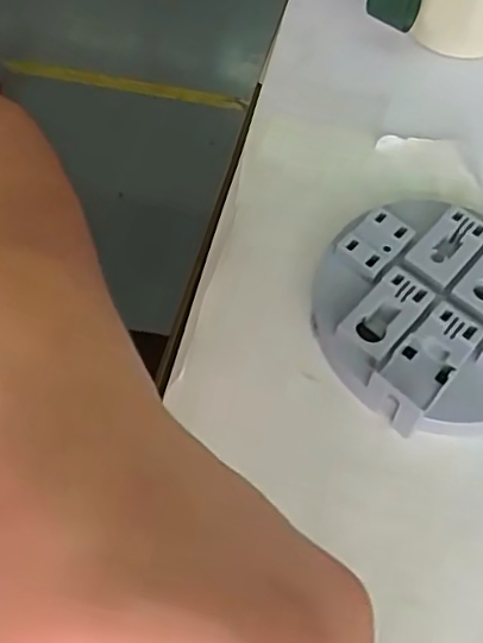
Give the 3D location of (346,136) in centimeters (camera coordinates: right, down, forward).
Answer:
(5.7, -10.0, 34.8)

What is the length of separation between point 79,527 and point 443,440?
0.175 meters

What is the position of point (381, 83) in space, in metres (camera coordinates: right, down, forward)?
(0.079, -0.133, 0.358)

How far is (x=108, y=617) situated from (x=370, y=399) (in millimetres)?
167

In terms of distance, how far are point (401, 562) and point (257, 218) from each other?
0.511ft

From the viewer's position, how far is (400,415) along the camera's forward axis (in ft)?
0.891

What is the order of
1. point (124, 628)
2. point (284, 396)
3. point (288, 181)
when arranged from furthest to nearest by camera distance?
point (288, 181)
point (284, 396)
point (124, 628)

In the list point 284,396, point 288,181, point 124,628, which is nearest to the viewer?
point 124,628

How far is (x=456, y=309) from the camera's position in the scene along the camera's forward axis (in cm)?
27.5

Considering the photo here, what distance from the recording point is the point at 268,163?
1.112 ft

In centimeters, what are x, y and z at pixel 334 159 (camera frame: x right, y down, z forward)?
(4.9, -8.5, 34.1)

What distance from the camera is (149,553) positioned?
0.442 ft

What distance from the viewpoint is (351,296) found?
0.929 feet

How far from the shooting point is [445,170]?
1.074ft

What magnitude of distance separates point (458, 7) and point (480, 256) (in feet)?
0.487

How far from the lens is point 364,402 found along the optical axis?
27.6 cm

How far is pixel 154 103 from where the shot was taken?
1424 millimetres

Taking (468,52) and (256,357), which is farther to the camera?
(468,52)

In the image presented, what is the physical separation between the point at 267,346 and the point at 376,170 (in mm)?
114

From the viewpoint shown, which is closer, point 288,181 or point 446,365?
point 446,365

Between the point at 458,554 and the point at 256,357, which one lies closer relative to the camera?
the point at 458,554

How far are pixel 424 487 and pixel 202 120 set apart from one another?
1.232 meters

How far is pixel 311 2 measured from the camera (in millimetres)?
387
